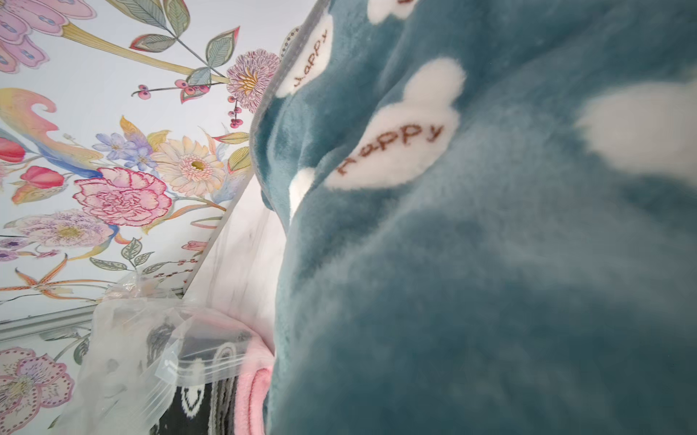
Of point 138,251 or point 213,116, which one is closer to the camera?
point 213,116

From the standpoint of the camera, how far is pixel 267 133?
0.730ft

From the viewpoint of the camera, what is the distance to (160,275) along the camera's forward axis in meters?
0.661

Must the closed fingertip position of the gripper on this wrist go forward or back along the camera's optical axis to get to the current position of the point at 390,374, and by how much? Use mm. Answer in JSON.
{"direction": "back", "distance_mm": 33}

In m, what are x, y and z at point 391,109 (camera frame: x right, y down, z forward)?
(0.022, -0.039, 0.103)

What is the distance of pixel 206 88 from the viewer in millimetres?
333

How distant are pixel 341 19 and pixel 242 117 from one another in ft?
0.882

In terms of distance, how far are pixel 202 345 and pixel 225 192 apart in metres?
0.275

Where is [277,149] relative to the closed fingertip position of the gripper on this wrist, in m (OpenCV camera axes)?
(-0.055, -0.098, 0.113)

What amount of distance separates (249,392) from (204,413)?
5.4 centimetres

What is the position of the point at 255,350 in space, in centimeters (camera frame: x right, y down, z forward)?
(-12.1, 18.6, 34.3)

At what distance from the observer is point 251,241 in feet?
1.364

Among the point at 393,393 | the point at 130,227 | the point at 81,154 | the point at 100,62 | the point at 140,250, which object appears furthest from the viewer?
the point at 140,250

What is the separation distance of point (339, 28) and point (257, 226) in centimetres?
30.9

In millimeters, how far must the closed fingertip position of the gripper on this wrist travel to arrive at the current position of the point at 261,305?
334

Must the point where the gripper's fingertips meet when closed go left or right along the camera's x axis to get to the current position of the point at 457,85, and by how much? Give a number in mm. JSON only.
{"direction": "right", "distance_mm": 43}

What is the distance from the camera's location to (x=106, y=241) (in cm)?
48.3

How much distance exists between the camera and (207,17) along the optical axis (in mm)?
274

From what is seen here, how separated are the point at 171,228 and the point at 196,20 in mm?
402

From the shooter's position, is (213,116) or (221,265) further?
(221,265)

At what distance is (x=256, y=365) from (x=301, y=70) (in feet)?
1.127

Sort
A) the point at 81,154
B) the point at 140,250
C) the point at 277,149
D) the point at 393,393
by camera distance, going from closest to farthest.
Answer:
1. the point at 393,393
2. the point at 277,149
3. the point at 81,154
4. the point at 140,250

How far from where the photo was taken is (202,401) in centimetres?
30.9

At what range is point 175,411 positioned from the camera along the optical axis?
1.122 feet

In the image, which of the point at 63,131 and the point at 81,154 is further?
the point at 81,154

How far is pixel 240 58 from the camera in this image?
31.9 cm

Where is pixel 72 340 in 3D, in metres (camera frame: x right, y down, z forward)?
(-0.672, 0.309, 0.609)
